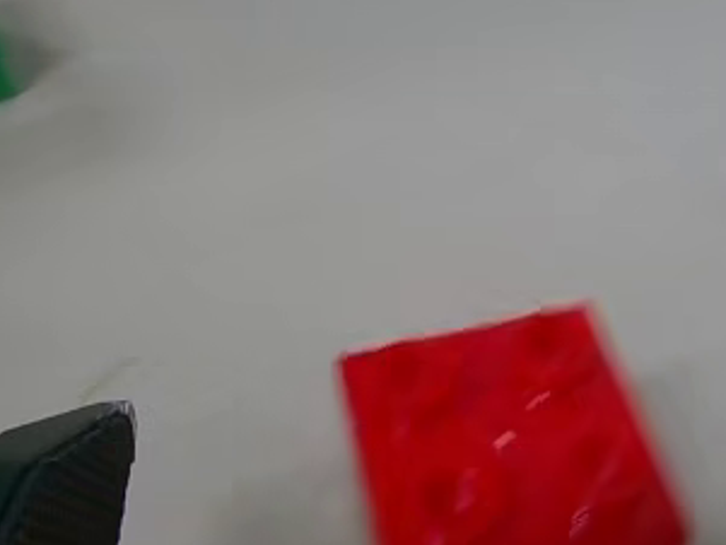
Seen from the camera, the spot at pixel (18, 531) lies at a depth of 6.9 centimetres.
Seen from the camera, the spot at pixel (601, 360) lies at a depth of 10.5 centimetres.
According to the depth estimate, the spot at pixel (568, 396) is 10.3 centimetres from the camera.
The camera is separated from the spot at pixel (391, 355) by 10.8 centimetres.
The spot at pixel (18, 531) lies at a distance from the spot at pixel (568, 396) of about 5.9 centimetres.
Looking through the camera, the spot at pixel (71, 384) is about 14.2 centimetres away.
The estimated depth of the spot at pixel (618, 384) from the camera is 10.3 centimetres.
